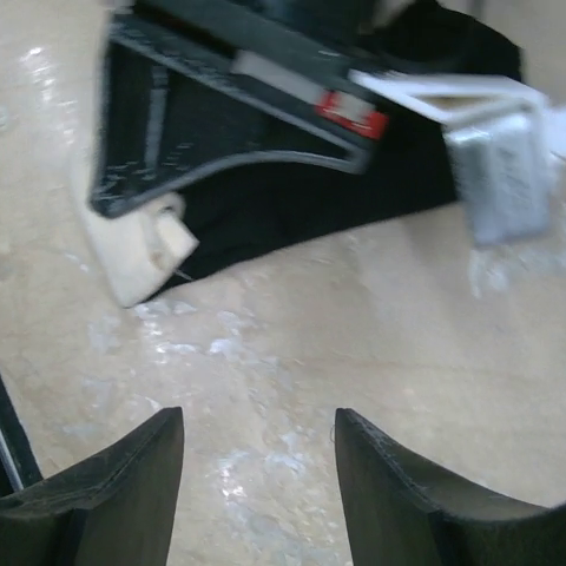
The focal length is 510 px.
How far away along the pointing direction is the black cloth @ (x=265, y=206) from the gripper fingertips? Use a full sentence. Ignoring sideways offset, the black cloth is ahead of the fingertips along the gripper's pointing direction by 0.121 m.
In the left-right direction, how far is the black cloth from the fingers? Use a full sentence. With respect to the gripper tips, the lateral displacement of the black cloth is 0.004 m right.
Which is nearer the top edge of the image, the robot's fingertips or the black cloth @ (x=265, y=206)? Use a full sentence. The black cloth @ (x=265, y=206) is closer to the top edge than the robot's fingertips.
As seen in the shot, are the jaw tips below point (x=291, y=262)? Yes.
